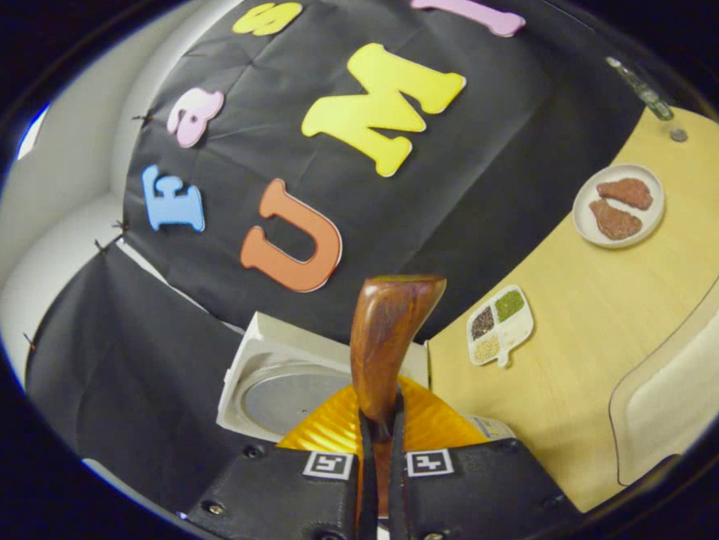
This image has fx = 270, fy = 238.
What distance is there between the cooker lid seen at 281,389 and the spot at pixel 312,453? About 7.1 inches.
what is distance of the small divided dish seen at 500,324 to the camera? About 18.2 inches.
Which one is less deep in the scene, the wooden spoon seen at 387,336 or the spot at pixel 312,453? The spot at pixel 312,453.
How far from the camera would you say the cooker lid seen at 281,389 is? About 8.6 inches.
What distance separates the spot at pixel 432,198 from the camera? About 22.3 inches.
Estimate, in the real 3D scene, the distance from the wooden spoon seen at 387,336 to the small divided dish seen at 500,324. About 18.8 inches.
